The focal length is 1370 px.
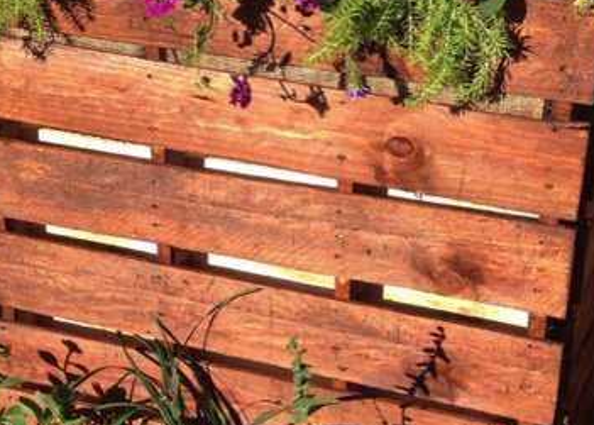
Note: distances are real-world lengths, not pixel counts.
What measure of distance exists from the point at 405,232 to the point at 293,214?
0.27 m

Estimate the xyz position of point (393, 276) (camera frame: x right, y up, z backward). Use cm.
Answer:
(22, -15, -310)

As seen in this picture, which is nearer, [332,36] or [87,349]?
[332,36]

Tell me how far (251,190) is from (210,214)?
0.13 m

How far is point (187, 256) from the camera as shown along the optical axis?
3.38 metres

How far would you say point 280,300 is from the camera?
326 centimetres

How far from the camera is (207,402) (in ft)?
11.1

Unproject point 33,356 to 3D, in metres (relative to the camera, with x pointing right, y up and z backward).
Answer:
(-0.70, -0.38, -3.63)

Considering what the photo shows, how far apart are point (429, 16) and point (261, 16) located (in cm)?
39

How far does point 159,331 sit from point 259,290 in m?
0.32

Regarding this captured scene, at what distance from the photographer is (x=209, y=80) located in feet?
10.2

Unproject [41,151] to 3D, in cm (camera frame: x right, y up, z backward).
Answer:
(-63, 15, -338)

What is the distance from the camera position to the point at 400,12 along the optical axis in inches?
112

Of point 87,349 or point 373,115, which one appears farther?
point 87,349

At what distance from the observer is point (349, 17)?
2824 mm

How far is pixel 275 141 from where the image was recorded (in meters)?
3.10

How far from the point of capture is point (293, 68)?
119 inches

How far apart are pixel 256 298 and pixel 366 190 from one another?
40 centimetres

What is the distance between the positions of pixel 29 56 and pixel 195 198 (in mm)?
528

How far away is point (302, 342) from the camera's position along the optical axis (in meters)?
3.28

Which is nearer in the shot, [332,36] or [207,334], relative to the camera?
[332,36]
